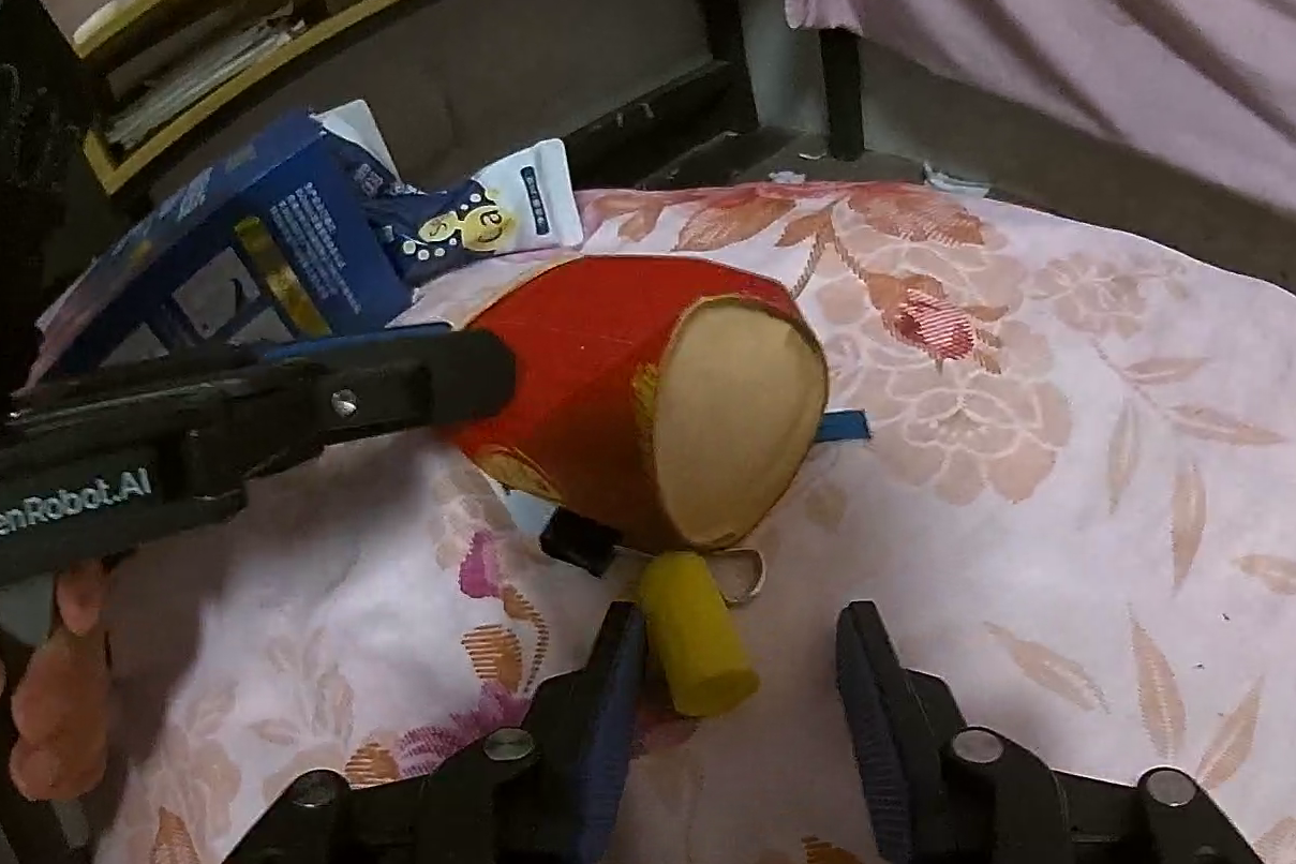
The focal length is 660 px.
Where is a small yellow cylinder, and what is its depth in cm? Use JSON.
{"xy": [699, 652], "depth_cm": 10.6}
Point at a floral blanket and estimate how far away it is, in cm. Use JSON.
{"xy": [1158, 511], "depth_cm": 13.1}
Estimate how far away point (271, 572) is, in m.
0.145
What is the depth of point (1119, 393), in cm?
14.9
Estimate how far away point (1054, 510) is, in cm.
13.9
